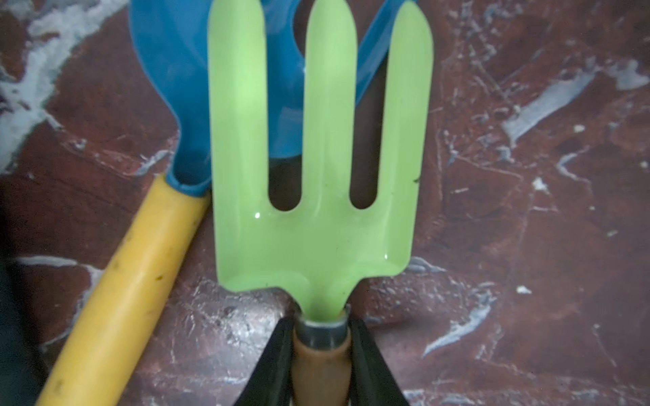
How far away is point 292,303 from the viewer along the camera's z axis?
97mm

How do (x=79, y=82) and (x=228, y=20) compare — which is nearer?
(x=228, y=20)

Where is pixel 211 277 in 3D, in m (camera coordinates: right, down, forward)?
(-0.046, 0.031, 0.097)

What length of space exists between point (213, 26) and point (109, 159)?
0.068 m

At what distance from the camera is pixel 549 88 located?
0.082m

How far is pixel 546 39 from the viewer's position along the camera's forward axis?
79 millimetres

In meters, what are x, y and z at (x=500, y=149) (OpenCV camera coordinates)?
(0.068, -0.018, 0.085)

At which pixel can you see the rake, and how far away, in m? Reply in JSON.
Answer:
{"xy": [320, 176], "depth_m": 0.074}

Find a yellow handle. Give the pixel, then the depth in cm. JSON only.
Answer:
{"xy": [116, 298], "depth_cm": 7.6}

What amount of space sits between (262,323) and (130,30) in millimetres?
118

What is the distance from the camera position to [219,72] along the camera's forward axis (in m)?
0.065

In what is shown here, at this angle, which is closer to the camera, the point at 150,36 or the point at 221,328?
the point at 150,36

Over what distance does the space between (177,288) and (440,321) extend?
11.3 cm

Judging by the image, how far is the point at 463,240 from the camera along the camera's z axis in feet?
0.299

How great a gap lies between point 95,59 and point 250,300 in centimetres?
10.5

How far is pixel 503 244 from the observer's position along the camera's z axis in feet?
0.298

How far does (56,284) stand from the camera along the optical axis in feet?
0.327

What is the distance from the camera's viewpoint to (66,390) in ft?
0.258
